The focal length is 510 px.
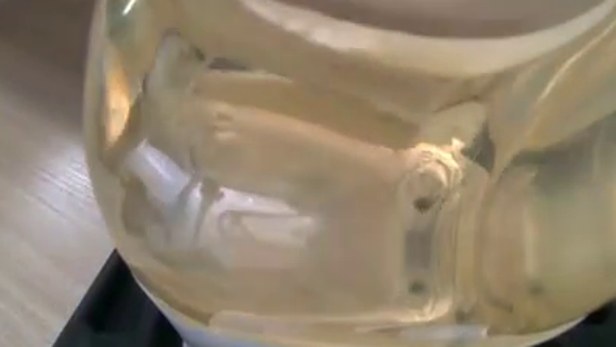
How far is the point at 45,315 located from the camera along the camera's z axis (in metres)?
0.347

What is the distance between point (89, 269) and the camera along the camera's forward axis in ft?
1.198

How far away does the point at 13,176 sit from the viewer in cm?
42.8

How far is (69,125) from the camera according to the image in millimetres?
457

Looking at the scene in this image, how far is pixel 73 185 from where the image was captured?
1.358 ft

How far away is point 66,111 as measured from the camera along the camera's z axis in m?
0.469

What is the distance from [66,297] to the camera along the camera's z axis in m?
0.354

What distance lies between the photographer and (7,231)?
39.4 cm
